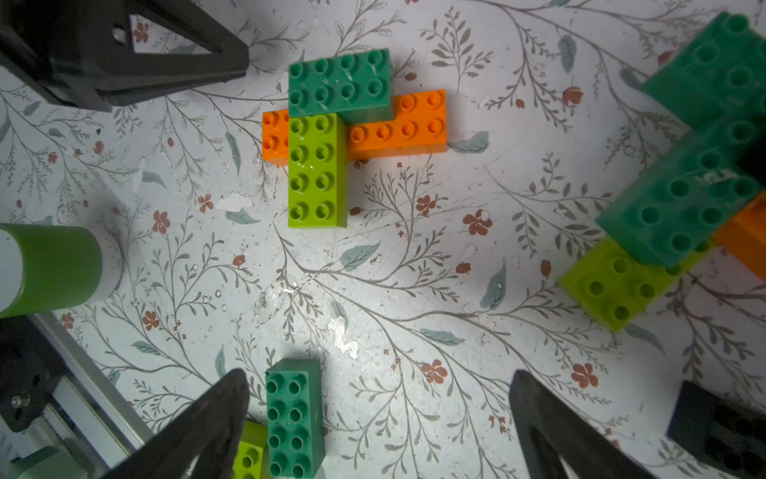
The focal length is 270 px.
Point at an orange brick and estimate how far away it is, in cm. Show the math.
Position in the image: (399, 123)
Edge pixels: (348, 129), (446, 120)
Size in pixels = √((446 − 348)² + (129 − 120)²) = 98 px
Physical size ≈ 6.3 cm
Depth = focal length × physical size ÷ size in pixels = 270 × 6.3 ÷ 98 = 17.4 cm
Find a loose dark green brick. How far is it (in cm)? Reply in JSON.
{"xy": [293, 419], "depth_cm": 17.4}
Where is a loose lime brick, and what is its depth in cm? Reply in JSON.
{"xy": [248, 452], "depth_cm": 18.2}
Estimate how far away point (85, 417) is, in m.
0.235
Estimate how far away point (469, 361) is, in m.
0.175
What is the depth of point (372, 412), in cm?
18.7
